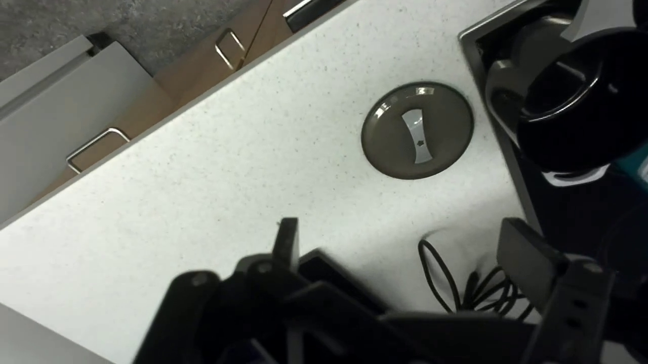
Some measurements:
width of the lid at pixel [440, 134]: 11.2 cm
the lid at pixel [440, 134] range from camera: 37.3 cm
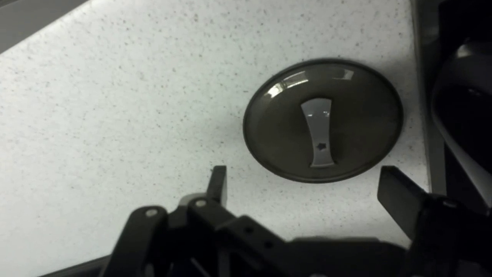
the lid at pixel [321, 123] range from camera: 19.2 cm
